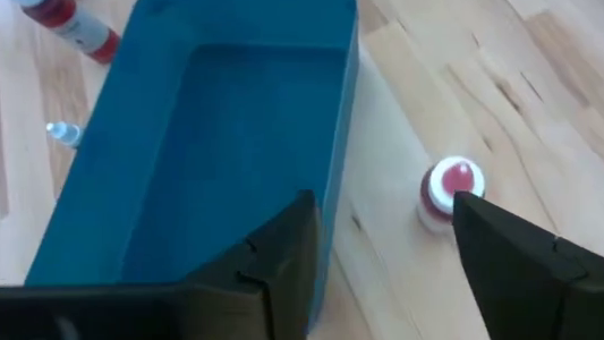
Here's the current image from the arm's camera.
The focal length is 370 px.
fingers to the blue tray near (204, 151) how far
In centimeters, please.
The blue tray near (204, 151) lies roughly 25.3 cm from the fingertips.
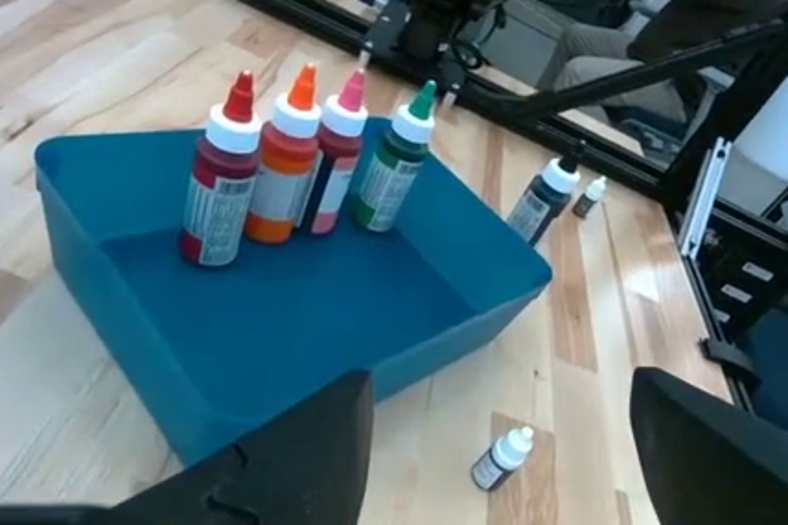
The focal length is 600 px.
fingers to the bottles how far
In centimeters, please.
The bottles lies roughly 29.1 cm from the fingertips.
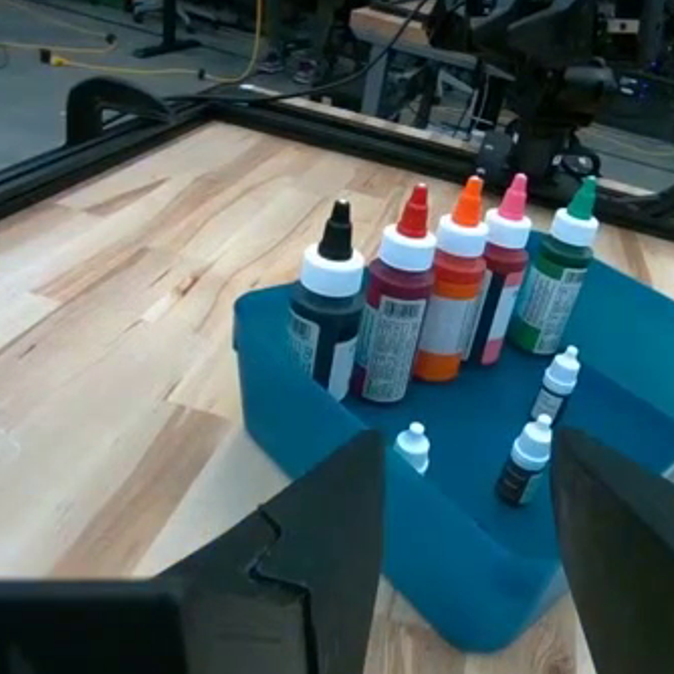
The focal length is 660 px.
fingers to the food coloring bottles near (451, 291) how far
In centimeters, please.
The food coloring bottles near (451, 291) lies roughly 25.6 cm from the fingertips.
